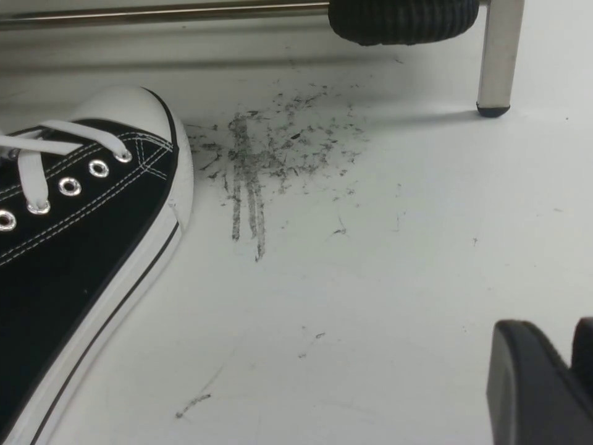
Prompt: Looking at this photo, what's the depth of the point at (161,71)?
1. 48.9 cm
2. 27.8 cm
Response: 1

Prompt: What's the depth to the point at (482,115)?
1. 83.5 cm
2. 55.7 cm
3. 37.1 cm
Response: 3

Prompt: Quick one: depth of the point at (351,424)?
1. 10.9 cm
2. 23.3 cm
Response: 2

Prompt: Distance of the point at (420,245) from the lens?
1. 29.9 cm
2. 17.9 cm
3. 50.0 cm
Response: 1

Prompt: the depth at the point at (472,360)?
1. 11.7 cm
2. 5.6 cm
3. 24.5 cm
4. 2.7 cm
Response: 3

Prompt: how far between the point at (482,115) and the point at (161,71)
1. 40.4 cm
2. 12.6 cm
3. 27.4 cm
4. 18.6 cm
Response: 3

